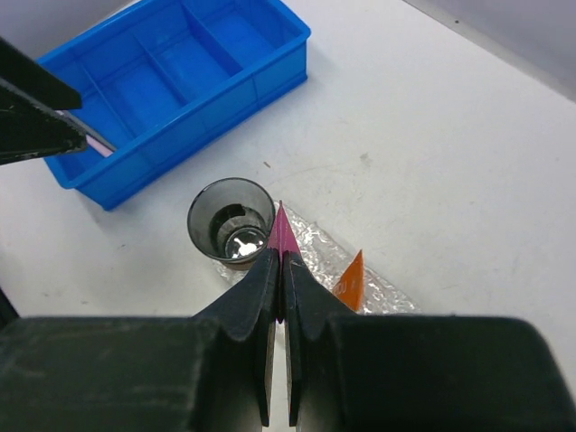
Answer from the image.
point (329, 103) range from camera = 50 cm
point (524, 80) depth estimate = 49 cm
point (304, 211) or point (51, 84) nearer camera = point (51, 84)
